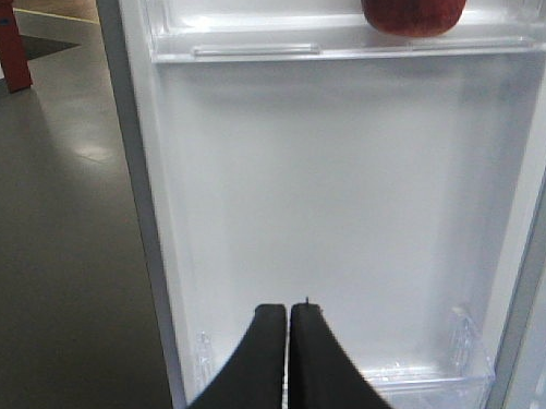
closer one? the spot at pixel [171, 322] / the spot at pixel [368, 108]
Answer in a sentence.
Measured from the camera, the closer of the spot at pixel [171, 322] and the spot at pixel [368, 108] is the spot at pixel [368, 108].
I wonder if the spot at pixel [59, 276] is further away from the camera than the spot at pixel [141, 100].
Yes.
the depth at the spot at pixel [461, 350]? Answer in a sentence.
From the viewpoint of this photo, the spot at pixel [461, 350] is 529 millimetres away.
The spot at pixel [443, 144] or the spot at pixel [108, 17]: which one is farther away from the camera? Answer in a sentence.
Of the spot at pixel [443, 144] and the spot at pixel [108, 17], the more distant from the viewpoint is the spot at pixel [443, 144].
